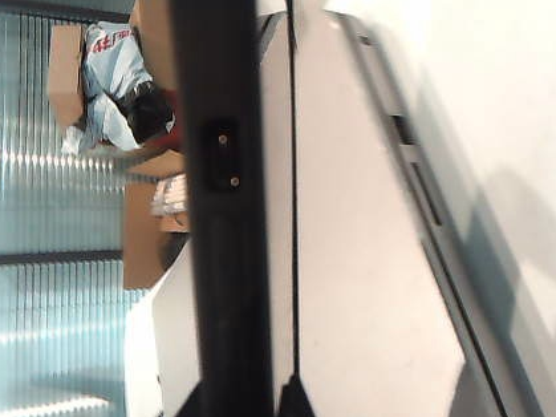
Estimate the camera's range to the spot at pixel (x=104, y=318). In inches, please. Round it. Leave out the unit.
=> 90
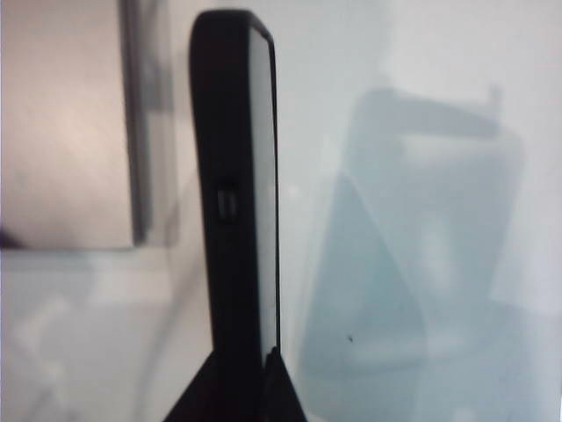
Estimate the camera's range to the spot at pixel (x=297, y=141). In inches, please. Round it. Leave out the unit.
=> 8
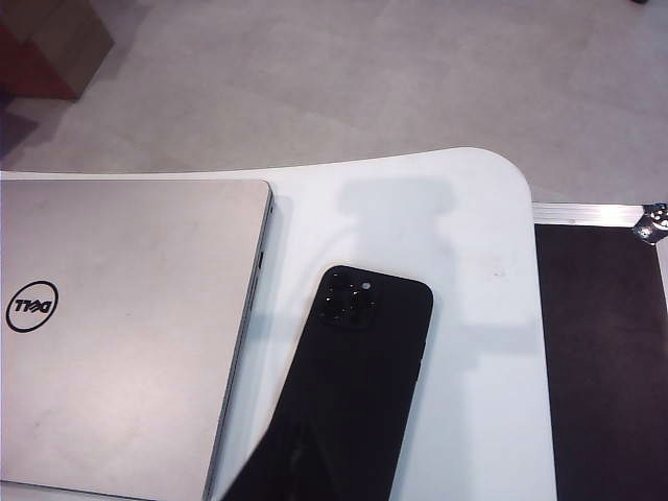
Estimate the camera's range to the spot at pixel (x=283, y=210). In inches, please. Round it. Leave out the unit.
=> 15
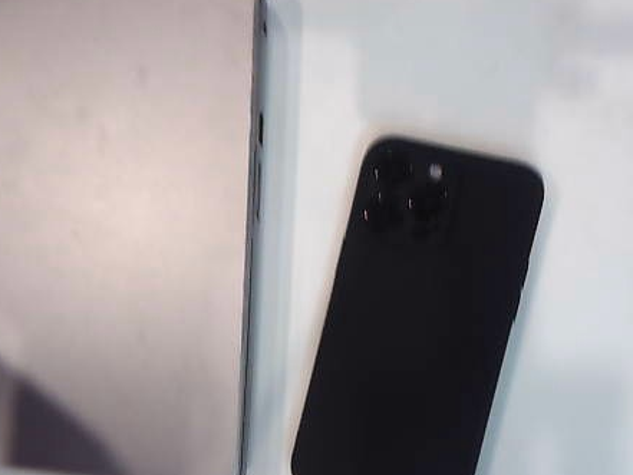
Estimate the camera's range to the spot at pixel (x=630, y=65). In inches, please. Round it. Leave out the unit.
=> 11
